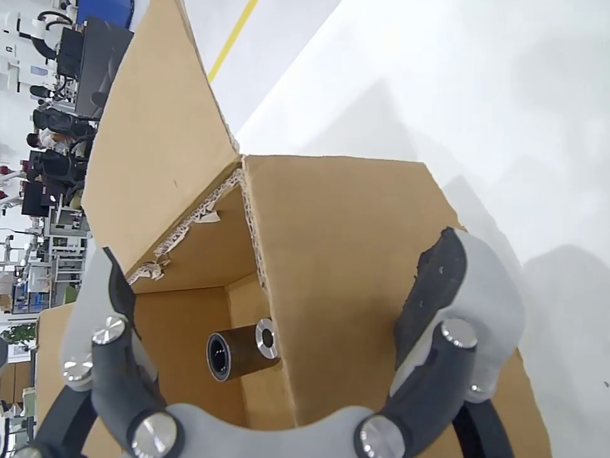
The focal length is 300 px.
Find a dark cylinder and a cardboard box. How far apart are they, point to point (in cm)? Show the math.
Dark cylinder: at (242, 351), depth: about 31.2 cm
Cardboard box: at (219, 240), depth: about 24.2 cm
Difference across the image: about 11.8 cm
Depth difference = 31.2 - 24.2 = 7.0 cm
Total distance = sqrt(difference across the image^2 + depth difference^2) = sqrt(11.8^2 + 7.0^2) = 13.7 cm
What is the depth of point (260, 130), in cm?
41.2
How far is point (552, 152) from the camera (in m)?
0.17
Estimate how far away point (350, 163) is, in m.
0.17
